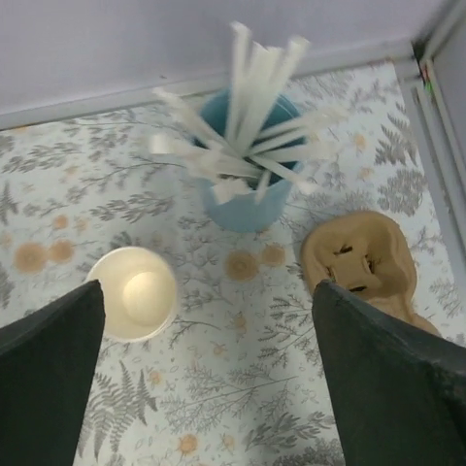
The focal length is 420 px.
Prompt: left/right distance from the fingertips to the cup at (132, 272)
Measure in millimeters. A rough figure will do.
Response: 71 left

Prompt: find the forward offset of the cup at (132, 272) from the fingertips along the gripper's pointing direction
Measure in millimeters. A rough figure will do. Leave out the unit.
Response: 144

